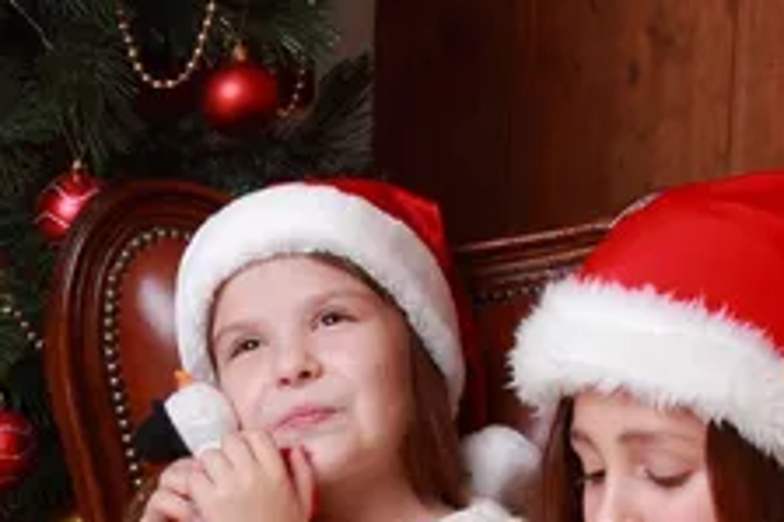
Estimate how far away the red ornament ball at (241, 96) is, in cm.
241.8
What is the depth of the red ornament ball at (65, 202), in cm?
236.9
